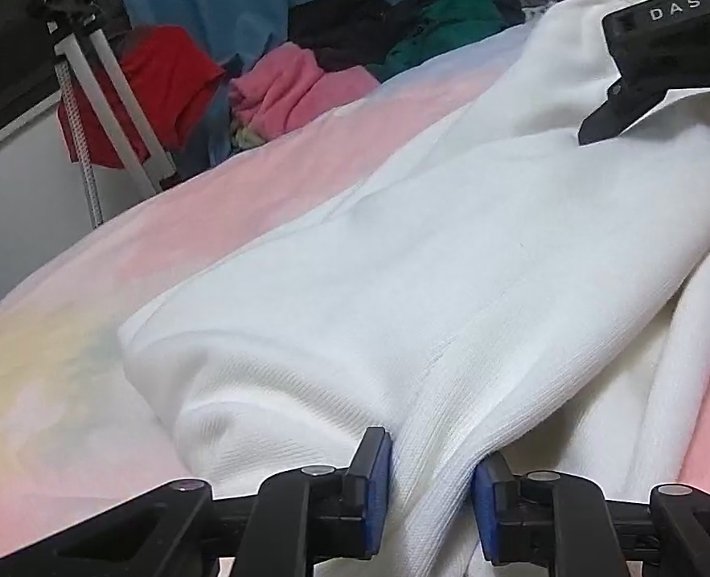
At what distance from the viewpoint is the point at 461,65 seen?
0.66 metres

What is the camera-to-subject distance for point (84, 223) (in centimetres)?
164.9

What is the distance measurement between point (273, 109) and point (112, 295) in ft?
2.98

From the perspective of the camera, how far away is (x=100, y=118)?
108.3cm

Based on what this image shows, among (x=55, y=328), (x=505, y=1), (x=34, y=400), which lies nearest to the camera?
(x=34, y=400)

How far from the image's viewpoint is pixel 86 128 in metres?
1.27

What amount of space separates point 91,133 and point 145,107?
14.9 centimetres

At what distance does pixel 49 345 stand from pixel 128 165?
28.44 inches

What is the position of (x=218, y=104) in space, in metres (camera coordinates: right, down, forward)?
(-0.346, -0.453, 1.409)

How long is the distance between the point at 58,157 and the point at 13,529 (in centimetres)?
151.5

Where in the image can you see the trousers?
(426,260)

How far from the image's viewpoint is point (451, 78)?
2.067 ft

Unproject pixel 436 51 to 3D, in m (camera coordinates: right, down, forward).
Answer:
(0.159, -0.498, 1.174)

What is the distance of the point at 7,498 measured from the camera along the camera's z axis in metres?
0.34

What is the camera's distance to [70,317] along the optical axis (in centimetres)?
53.1

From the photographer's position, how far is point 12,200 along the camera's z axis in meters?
1.57

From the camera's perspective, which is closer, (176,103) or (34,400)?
(34,400)
